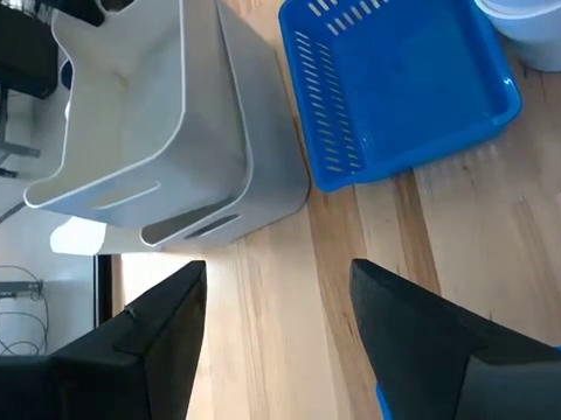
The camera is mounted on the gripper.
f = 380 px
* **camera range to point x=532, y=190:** 22.4 centimeters
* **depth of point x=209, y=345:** 36.2 centimeters
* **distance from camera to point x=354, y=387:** 27.0 centimeters
